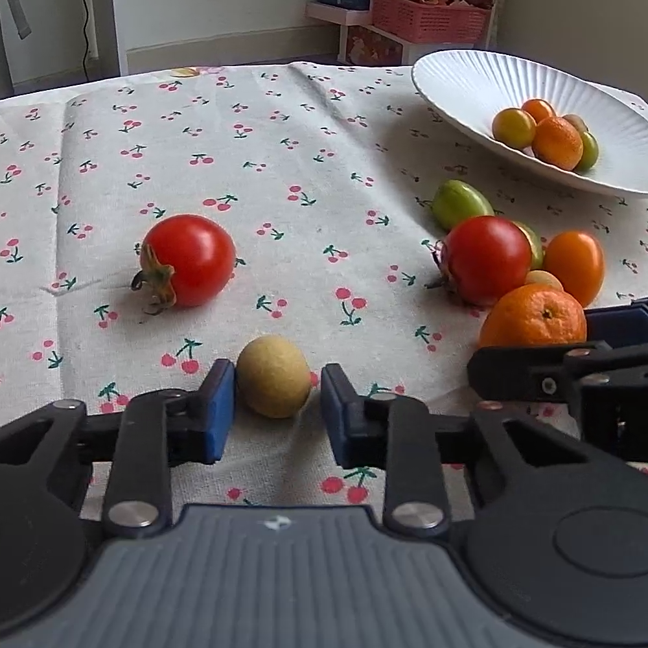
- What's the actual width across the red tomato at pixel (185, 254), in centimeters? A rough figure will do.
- roughly 4 cm
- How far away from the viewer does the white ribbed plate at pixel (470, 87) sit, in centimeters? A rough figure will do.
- Roughly 33 cm.
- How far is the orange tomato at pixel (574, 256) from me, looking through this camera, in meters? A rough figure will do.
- Looks like 0.19 m.
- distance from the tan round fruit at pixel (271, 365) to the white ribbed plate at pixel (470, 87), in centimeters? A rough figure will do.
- Around 29 cm, point to point.
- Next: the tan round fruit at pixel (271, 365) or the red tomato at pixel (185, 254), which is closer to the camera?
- The tan round fruit is in front.
